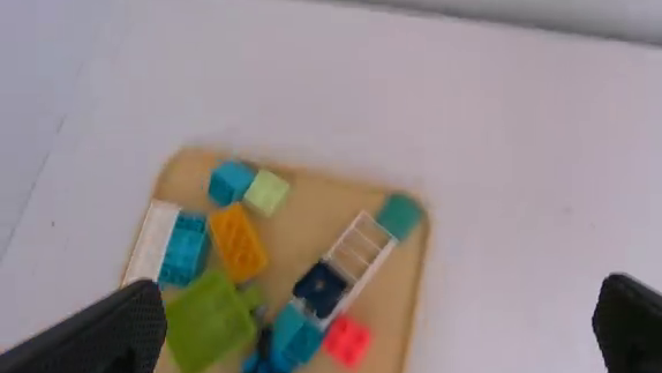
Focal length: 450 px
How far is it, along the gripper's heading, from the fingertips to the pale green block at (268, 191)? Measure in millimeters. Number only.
276

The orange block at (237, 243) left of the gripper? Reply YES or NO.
YES

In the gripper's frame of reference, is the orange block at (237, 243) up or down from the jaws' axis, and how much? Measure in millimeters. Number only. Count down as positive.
185

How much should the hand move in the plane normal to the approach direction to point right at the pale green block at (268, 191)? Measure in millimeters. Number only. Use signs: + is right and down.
-101, 150

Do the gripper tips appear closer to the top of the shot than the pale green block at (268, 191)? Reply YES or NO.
NO

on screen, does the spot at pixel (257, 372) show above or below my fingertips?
below

